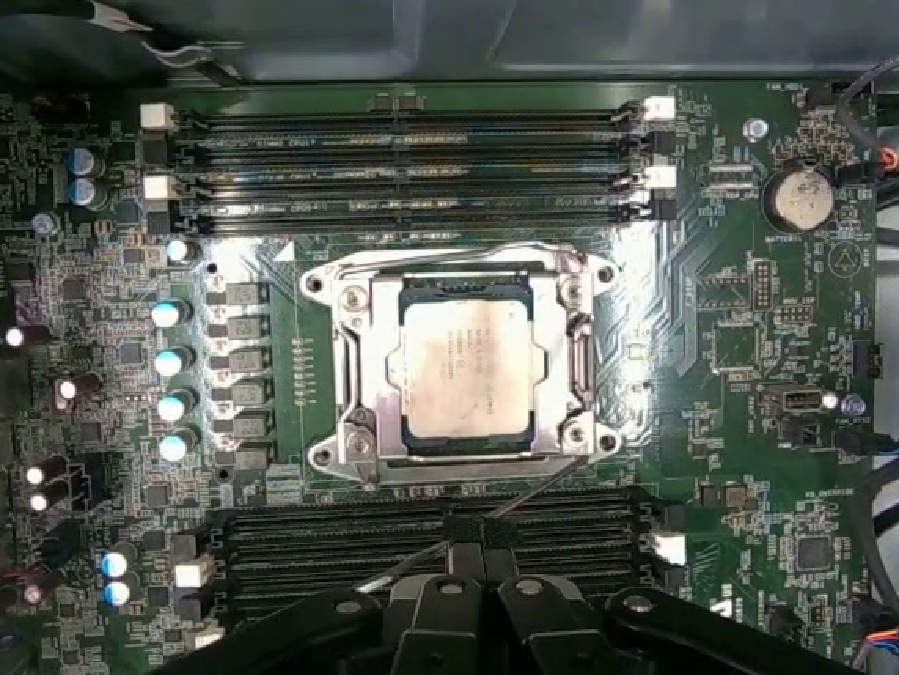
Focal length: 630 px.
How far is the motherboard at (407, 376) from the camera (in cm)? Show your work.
Actual size ≈ 15.2 cm
Edges: (403, 85), (411, 552)
Size in the image = √((411 - 403)² + (552 - 85)²) = 467 px
Depth = focal length · actual size / size in the image = 630 · 15.2 / 467 = 20.5 cm
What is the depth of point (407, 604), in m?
0.111
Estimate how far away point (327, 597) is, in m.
0.103
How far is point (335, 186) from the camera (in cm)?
19.7
